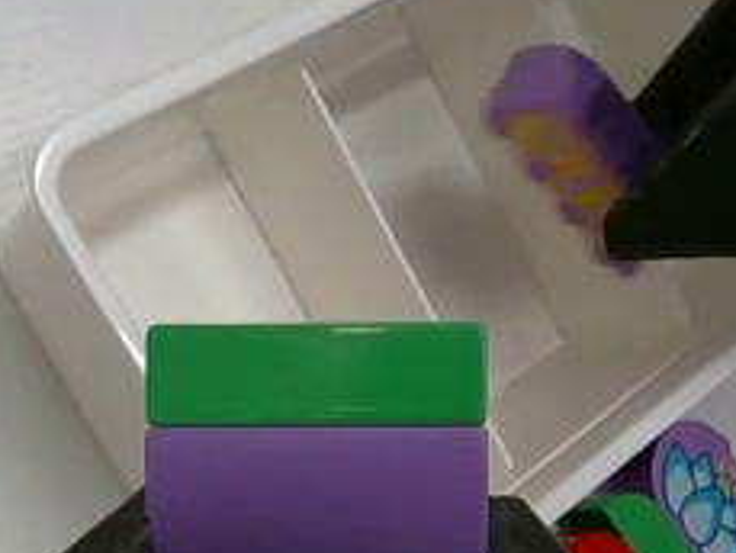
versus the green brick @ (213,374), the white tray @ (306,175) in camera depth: farther
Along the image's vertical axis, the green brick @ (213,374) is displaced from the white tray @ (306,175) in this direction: down.
